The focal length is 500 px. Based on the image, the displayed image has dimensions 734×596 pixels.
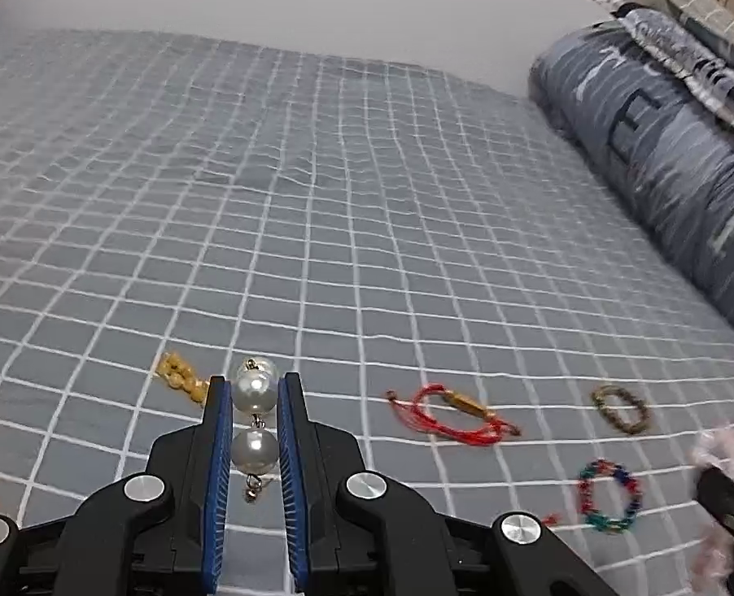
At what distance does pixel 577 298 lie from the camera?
1.884 feet

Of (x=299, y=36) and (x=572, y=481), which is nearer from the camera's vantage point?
(x=572, y=481)

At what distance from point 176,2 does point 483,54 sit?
76.6 centimetres

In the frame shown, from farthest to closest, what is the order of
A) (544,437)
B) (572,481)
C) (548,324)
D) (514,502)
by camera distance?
(548,324), (544,437), (572,481), (514,502)

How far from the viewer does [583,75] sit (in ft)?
3.165

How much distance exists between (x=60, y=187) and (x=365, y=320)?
0.395 meters

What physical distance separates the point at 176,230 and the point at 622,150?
824 millimetres

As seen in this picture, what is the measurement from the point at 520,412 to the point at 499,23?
41.72 inches

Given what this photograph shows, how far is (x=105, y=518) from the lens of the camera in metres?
0.062

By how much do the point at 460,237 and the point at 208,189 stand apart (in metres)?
0.326

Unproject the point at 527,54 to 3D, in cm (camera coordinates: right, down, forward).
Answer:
(44.5, -60.8, 114.0)

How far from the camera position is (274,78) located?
954 mm

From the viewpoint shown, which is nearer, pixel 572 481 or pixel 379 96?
pixel 572 481

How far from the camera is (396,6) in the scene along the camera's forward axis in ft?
3.434

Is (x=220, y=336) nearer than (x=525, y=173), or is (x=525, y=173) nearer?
(x=220, y=336)

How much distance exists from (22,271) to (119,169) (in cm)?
25.8

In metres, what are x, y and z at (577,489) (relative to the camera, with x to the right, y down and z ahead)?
(0.164, 0.140, 0.333)

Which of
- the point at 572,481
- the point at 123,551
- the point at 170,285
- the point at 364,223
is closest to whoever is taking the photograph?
the point at 123,551

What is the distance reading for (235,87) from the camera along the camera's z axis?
889 mm

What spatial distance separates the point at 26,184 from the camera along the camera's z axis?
492mm

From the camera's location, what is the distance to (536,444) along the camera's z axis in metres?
0.361

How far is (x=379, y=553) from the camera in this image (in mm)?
68

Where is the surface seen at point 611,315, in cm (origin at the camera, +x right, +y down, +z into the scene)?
(30.2, 2.3, 55.9)
